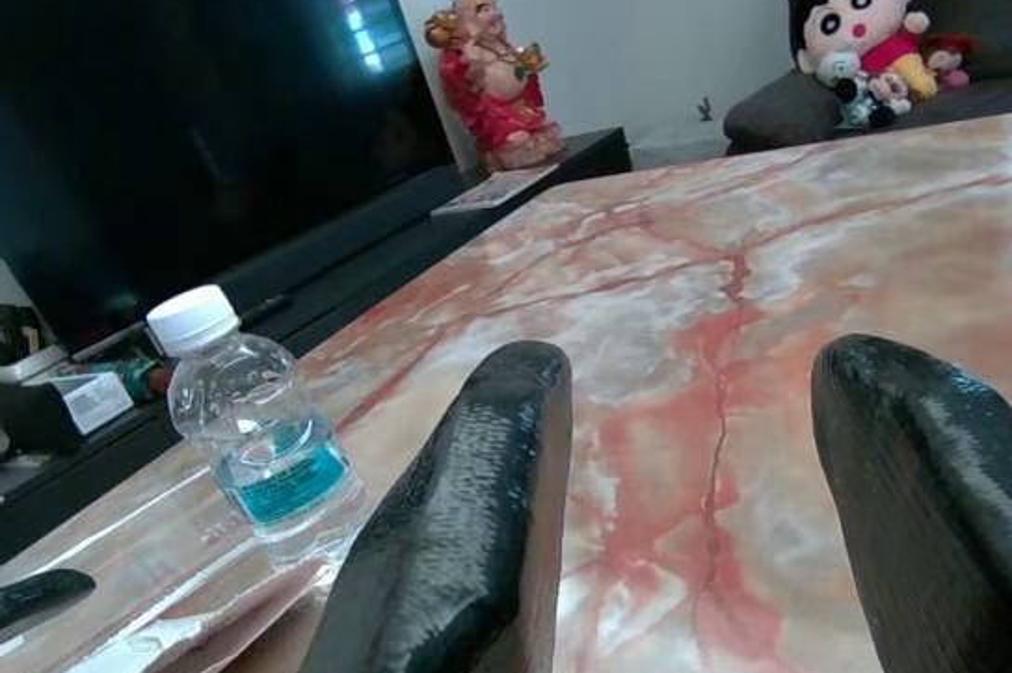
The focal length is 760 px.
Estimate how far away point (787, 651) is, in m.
0.242
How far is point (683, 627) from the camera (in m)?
0.264
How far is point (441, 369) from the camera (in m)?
0.533
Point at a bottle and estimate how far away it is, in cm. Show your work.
Position in the image: (242, 404)
Edge pixels: (181, 296), (327, 561)
Size in the image = √((327 − 181)² + (561 − 296)²) = 303 px
Actual size ≈ 12.7 cm
Distance from the camera = focal length × actual size / size in the image = 760 × 12.7 / 303 = 31.9 cm
